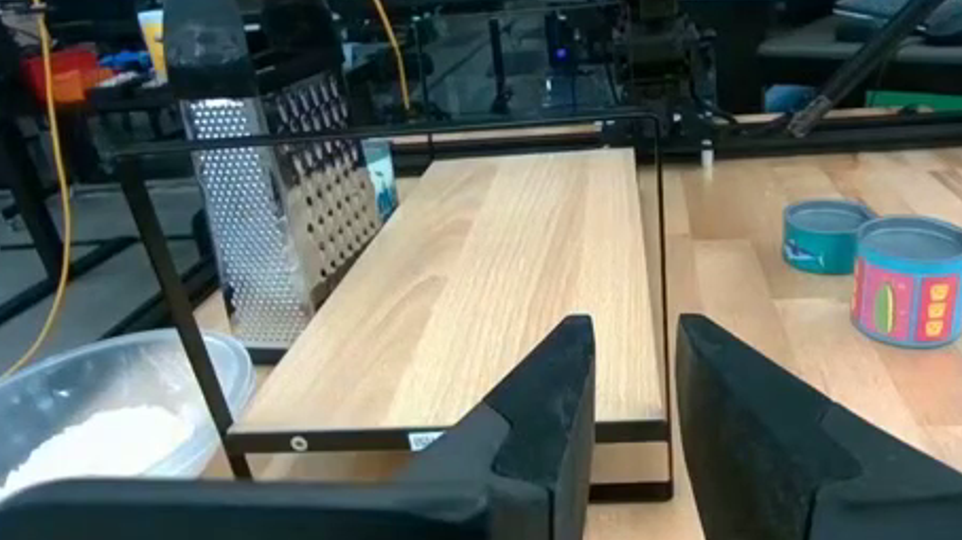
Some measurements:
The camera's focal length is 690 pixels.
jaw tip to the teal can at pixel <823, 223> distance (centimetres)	43.0
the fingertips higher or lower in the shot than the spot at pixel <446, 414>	higher
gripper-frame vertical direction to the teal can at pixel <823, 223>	down
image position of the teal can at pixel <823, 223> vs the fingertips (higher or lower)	higher
